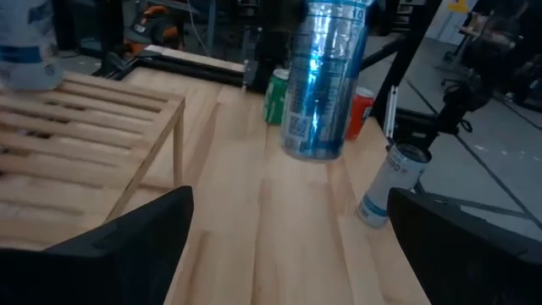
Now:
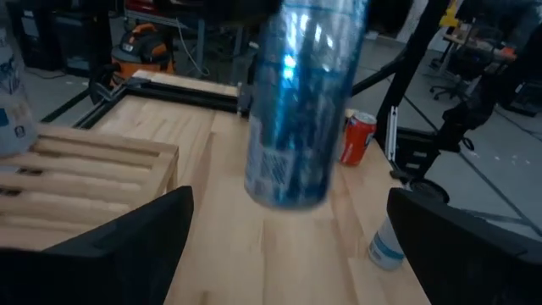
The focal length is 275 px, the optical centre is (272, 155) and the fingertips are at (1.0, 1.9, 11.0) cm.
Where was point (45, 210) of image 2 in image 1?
[59, 138]
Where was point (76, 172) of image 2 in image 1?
[93, 108]
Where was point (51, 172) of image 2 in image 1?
[74, 107]
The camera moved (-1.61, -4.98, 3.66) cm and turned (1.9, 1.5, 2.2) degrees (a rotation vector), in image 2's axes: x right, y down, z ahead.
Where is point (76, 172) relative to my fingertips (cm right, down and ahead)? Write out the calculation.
In image 1: (93, 108)
Lens distortion: small
With the camera's turn undone = (93, 108) rotated by (-1.9, -1.5, -2.2) degrees = (82, 124)
Parallax in y = 124 - 172 = -48 px
Pixels from centre = 124 - 155 = -31 px
Depth = (focal length * move down - pixels from centre * move ahead) / parallax = (275 * (-4.98) - (-31) * 3.66) / (-48) = (-1369.5 - (-113.46)) / (-48) = -1256.04 / (-48) = 26.2 cm
Right of the camera: about -18.9 cm
Down from the camera: about 1.7 cm
Offset = (right, down, depth) - fingertips = (-18.9, 1.7, 26.2) - (1.0, 1.9, 11.0) = (-19.9, -0.2, 15.2) cm
Would closing now pinch that exact spot? no
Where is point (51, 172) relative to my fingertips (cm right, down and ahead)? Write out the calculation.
In image 1: (74, 107)
Lens distortion: small
With the camera's turn undone = (74, 107) rotated by (-1.9, -1.5, -2.2) degrees = (62, 123)
Parallax in y = 123 - 172 = -49 px
Pixels from centre = 123 - 155 = -32 px
Depth = (focal length * move down - pixels from centre * move ahead) / parallax = (275 * (-4.98) - (-32) * 3.66) / (-49) = (-1369.5 - (-117.12)) / (-49) = -1252.38 / (-49) = 25.6 cm
Right of the camera: about -20.9 cm
Down from the camera: about 1.6 cm
Offset = (right, down, depth) - fingertips = (-20.9, 1.6, 25.6) - (1.0, 1.9, 11.0) = (-21.9, -0.3, 14.6) cm
Would closing now pinch that exact spot? no
